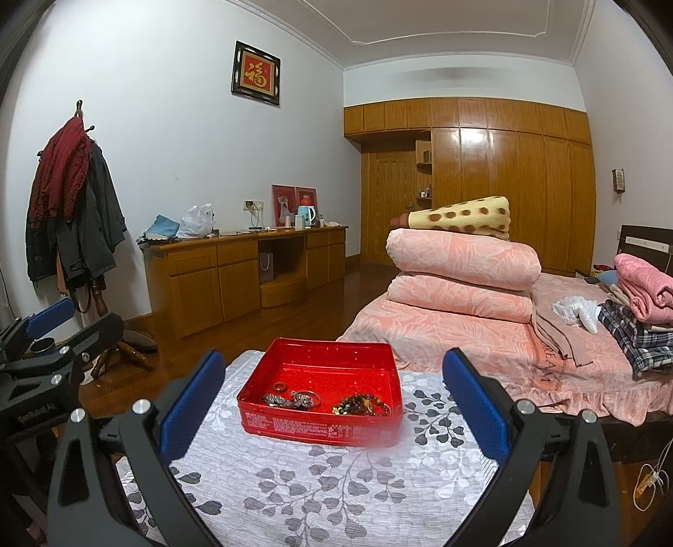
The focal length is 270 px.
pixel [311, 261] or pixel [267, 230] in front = pixel [267, 230]
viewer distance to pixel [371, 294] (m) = 2.65
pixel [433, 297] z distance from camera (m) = 0.99
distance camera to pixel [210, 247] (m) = 1.61
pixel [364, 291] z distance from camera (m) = 2.71
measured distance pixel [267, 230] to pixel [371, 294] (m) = 1.18
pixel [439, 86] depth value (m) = 2.75
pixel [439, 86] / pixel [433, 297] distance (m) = 3.31
